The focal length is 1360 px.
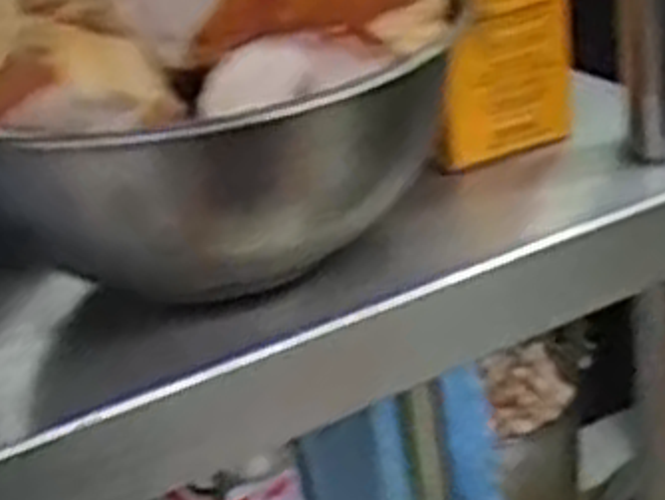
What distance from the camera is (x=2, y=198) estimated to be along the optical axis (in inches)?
14.88

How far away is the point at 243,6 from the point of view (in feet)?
1.164

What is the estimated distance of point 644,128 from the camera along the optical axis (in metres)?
0.465

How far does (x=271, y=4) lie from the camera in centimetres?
35.5

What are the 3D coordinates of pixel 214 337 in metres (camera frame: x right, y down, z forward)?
(-0.038, 0.028, 0.438)

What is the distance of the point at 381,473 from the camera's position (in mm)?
774

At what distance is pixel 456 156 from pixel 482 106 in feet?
0.064

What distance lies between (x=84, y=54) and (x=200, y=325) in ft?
0.379

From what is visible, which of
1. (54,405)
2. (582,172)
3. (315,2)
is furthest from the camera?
(582,172)

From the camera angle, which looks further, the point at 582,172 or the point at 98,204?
the point at 582,172

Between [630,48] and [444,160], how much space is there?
7.3 cm

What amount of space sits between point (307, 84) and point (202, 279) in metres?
0.074

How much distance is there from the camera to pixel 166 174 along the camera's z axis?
374 mm

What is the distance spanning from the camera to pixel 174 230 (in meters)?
0.383

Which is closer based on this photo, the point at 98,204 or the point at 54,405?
the point at 98,204

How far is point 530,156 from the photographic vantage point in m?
0.497

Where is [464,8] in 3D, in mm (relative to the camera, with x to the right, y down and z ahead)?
(39, -71, 408)

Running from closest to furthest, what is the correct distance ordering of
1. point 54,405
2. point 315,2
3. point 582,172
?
point 315,2, point 54,405, point 582,172

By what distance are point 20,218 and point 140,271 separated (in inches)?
1.42

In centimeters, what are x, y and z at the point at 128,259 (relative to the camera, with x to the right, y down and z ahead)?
(-5.7, 0.3, 39.1)

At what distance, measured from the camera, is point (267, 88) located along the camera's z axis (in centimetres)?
35.7

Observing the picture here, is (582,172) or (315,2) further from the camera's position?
(582,172)

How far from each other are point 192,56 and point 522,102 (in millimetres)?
145
